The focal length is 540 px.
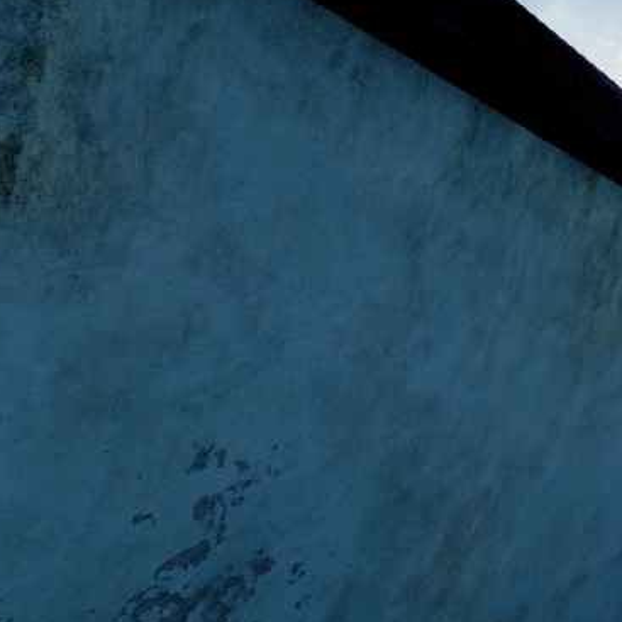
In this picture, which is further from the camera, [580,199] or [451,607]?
[451,607]

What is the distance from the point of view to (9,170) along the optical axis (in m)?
1.09

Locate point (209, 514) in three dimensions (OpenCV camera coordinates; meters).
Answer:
(-0.32, 0.62, 1.71)

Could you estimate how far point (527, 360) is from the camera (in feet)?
7.77

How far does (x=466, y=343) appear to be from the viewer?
210 cm

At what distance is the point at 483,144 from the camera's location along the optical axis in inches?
70.2

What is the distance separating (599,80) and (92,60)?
5.45 feet

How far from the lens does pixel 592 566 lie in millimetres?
3564

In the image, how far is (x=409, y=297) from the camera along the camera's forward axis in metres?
1.85

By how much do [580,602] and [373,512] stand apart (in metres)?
2.38

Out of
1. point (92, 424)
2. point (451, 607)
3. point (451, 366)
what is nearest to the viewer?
point (92, 424)

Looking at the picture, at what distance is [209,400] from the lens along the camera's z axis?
5.12ft

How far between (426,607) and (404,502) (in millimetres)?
731

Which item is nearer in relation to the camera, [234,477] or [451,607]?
[234,477]

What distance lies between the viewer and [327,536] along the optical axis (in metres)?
2.06

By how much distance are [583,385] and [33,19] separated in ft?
8.82

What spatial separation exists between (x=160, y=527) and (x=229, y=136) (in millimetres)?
1139

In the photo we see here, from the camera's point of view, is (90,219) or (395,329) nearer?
(90,219)

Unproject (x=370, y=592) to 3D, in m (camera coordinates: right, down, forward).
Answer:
(0.24, 1.15, 2.33)

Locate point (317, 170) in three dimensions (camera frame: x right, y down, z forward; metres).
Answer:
(0.02, -0.39, 1.48)

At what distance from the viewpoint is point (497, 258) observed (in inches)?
79.7

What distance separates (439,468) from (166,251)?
1528 mm

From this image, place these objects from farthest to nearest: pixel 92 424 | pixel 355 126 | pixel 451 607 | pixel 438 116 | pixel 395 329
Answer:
1. pixel 451 607
2. pixel 395 329
3. pixel 438 116
4. pixel 355 126
5. pixel 92 424
